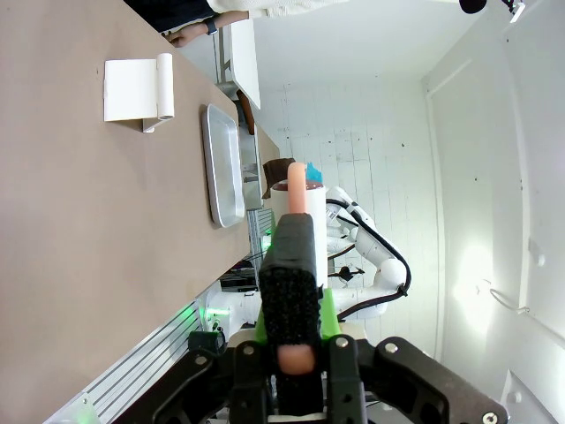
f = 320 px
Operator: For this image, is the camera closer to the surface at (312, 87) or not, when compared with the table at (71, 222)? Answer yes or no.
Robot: No
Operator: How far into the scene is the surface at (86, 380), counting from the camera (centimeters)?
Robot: Looks like 32.2cm.
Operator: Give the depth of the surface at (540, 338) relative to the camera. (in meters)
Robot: Somewhere near 1.695m.
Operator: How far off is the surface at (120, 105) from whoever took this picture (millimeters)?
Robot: Roughly 415mm from the viewpoint.
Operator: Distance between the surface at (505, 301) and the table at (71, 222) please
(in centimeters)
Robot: Somewhere around 292.2cm.
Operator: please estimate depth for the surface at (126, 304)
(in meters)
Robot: Roughly 0.442m.
